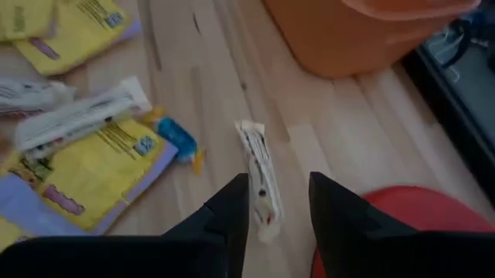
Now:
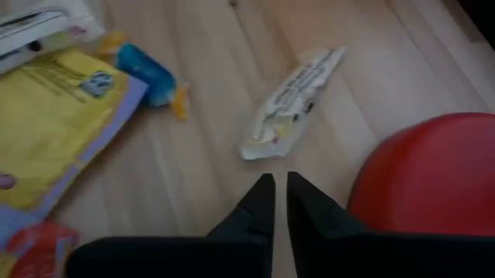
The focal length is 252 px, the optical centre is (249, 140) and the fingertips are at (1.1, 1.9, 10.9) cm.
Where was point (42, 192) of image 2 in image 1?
[98, 219]
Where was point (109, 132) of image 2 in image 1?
[147, 181]
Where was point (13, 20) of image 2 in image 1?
[99, 103]
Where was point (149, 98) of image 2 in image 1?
[178, 158]
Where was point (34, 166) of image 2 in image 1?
[96, 200]
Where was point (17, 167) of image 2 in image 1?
[85, 201]
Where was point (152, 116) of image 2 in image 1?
[178, 170]
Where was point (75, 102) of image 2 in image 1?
[129, 158]
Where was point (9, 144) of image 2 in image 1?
[83, 185]
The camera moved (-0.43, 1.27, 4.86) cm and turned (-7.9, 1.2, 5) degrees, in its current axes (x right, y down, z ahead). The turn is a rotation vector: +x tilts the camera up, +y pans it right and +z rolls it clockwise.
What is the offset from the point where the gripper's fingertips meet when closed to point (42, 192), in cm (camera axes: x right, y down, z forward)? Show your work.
Same point in image 1: (98, 219)
Lens distortion: small
Corrected for the turn = (98, 219) rotated by (7.9, -1.2, -5) degrees = (102, 196)
Shift in x = 102 - 42 = 60 px
Pixels from centre = 102 - 249 = -147 px
Depth = (focal length · move right - pixels from centre · move ahead) / shift = (252 · (-0.43) - (-147) · 4.86) / 60 = (-108.36 - (-714.42)) / 60 = 606.06 / 60 = 10.1 cm
Right of the camera = (x - centre x) · depth / focal length = (42 - 249) · 10.1 / 252 = -8.3 cm
Down from the camera = (y - centre y) · depth / focal length = (192 - 140) · 10.1 / 252 = 2.1 cm
Offset = (right, down, depth) - fingertips = (-8.3, 2.1, 10.1) - (1.1, 1.9, 10.9) = (-9.4, 0.2, -0.8) cm
Between the fingers? no
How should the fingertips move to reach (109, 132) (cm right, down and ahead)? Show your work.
Same point in image 1: (147, 181)
Lens distortion: small
Corrected for the turn = (147, 181) rotated by (7.9, -1.2, -5) degrees = (145, 155)
Shift in x = 145 - 109 = 36 px
Pixels from centre = 145 - 249 = -104 px
Depth = (focal length · move right - pixels from centre · move ahead) / shift = (252 · (-0.43) - (-104) · 4.86) / 36 = (-108.36 - (-505.44)) / 36 = 397.08 / 36 = 11.0 cm
Right of the camera = (x - centre x) · depth / focal length = (109 - 249) · 11.0 / 252 = -6.1 cm
Down from the camera = (y - centre y) · depth / focal length = (132 - 140) · 11.0 / 252 = -0.3 cm
Offset = (right, down, depth) - fingertips = (-6.1, -0.3, 11.0) - (1.1, 1.9, 10.9) = (-7.2, -2.2, 0.1) cm
Between the fingers? no
